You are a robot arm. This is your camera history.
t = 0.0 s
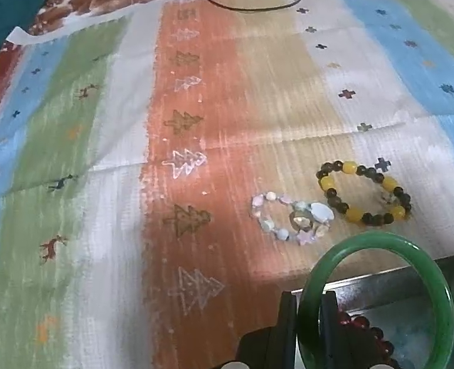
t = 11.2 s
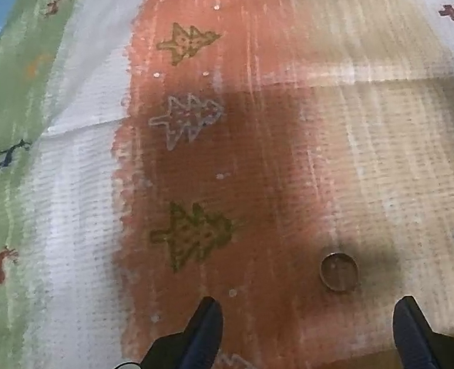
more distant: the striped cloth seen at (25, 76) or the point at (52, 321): The striped cloth seen at (25, 76).
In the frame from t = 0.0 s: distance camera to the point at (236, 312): 10 inches.
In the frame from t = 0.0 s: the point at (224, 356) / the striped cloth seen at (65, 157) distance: 11 inches.
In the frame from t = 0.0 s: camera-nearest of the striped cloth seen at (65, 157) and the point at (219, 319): The point at (219, 319).
